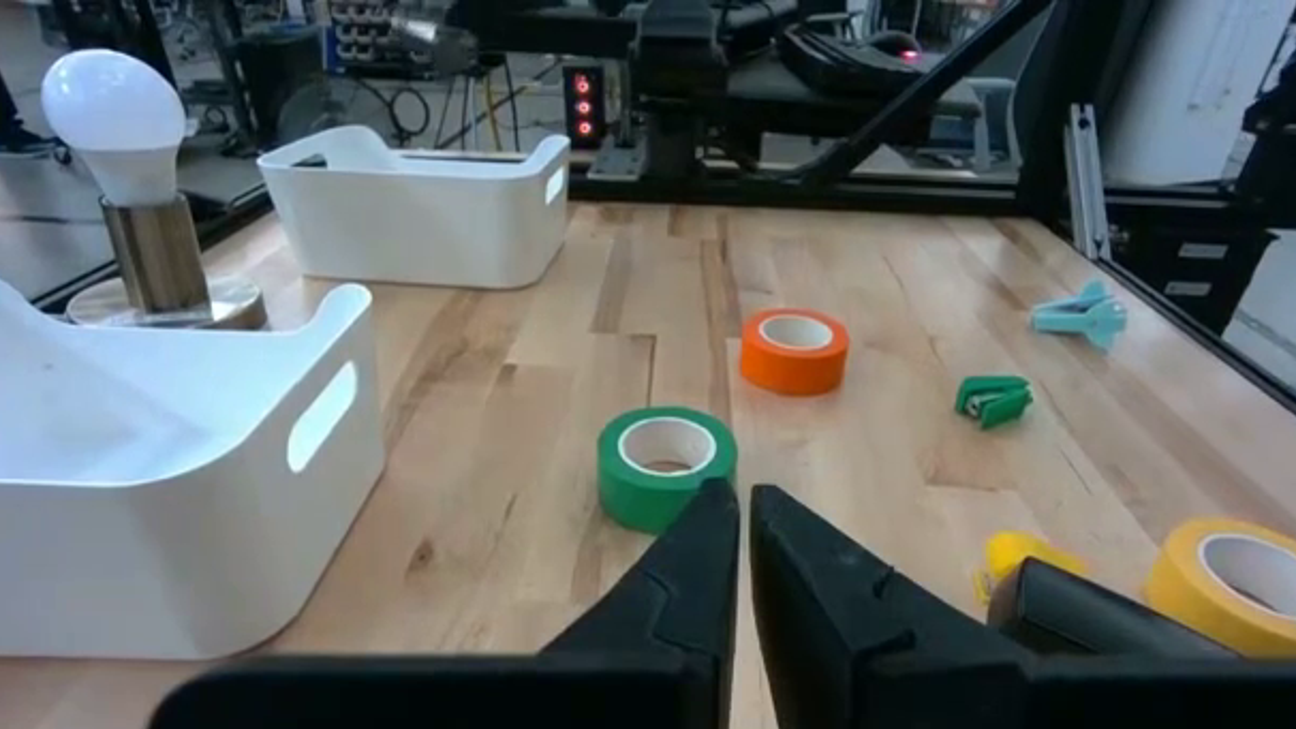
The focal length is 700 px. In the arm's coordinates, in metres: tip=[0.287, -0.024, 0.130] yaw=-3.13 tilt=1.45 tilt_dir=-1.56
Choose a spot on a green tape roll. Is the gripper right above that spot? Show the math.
Green tape roll: at (666, 437)
Spot straight below the gripper: below the picture
Gap right in the picture ≈ -0.012 m
Gap up in the picture ≈ 0.186 m
Picture right, in the arm's axes = (cos(yaw), sin(yaw)) = (cos(-3.13), sin(-3.13)) = (-1.000, -0.012)
Picture up, in the arm's axes = (-sin(yaw), cos(yaw)) = (0.012, -1.000)
Move = gap right * picture right + gap up * picture up = -0.012 * (-1.000, -0.012) + 0.186 * (0.012, -1.000) = (0.014, -0.186) m
New position = tip + move = (0.287, -0.024) + (0.014, -0.186) = (0.301, -0.210) m
Length of the move = sqrt(0.014^2 + (-0.186)^2) = 0.187 m
Lined up (within 0.02 m)? 0.187 >= 0.02, so no
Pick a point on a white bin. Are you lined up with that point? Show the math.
White bin: at (129, 484)
Spot straight below the gripper: below the picture
Gap right in the picture ≈ -0.154 m
Gap up in the picture ≈ 0.061 m
Picture right, in the arm's axes = (cos(yaw), sin(yaw)) = (cos(-3.13), sin(-3.13)) = (-1.000, -0.012)
Picture up, in the arm's axes = (-sin(yaw), cos(yaw)) = (0.012, -1.000)
Move = gap right * picture right + gap up * picture up = -0.154 * (-1.000, -0.012) + 0.061 * (0.012, -1.000) = (0.155, -0.059) m
New position = tip + move = (0.287, -0.024) + (0.155, -0.059) = (0.442, -0.083) m
Length of the move = sqrt(0.155^2 + (-0.059)^2) = 0.166 m
Lined up (within 0.02 m)? 0.166 >= 0.02, so no
